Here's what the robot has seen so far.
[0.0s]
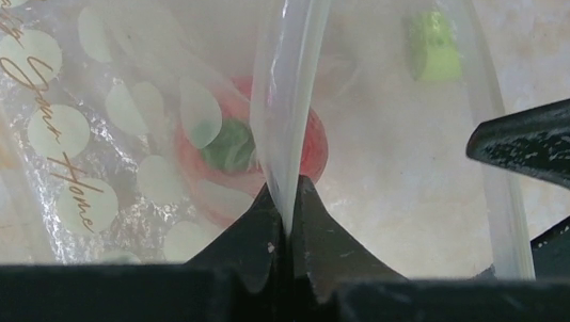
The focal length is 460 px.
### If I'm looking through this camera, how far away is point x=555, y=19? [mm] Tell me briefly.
381 millimetres or so.

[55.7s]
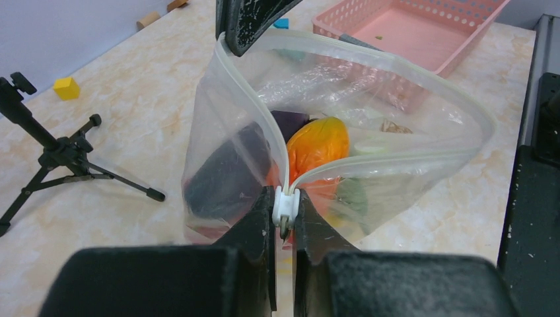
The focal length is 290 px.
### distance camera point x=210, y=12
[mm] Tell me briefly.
Approximately 630 millimetres.

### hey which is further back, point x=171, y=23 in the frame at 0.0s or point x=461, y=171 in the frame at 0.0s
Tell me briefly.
Point x=461, y=171 in the frame at 0.0s.

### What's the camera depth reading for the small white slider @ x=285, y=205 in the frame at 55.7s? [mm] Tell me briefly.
Roughly 116 millimetres from the viewpoint.

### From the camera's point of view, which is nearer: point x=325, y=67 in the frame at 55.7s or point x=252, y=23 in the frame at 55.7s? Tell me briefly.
Closer: point x=252, y=23 in the frame at 55.7s

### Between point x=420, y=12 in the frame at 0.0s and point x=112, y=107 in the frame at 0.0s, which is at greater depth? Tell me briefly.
That's point x=420, y=12 in the frame at 0.0s.

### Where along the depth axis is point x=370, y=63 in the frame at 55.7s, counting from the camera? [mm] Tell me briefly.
It's roughly 214 millimetres from the lens.

